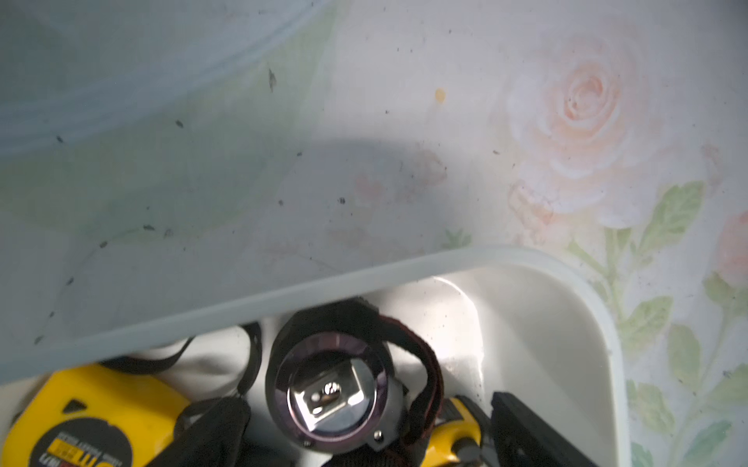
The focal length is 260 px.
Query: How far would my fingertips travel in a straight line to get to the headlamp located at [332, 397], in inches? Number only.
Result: 0.7
